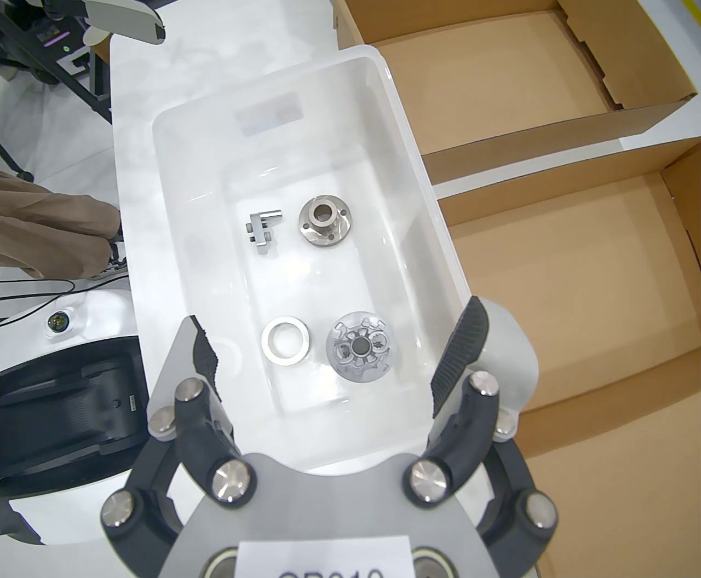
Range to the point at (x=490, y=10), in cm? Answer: 29.2 centimetres.
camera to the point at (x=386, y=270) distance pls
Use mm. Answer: 276 millimetres.
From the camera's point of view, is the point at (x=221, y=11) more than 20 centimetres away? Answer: Yes.
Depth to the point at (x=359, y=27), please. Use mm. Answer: 288 millimetres.
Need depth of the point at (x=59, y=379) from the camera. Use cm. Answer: 59.9 centimetres.
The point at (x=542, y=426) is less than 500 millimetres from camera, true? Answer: Yes.
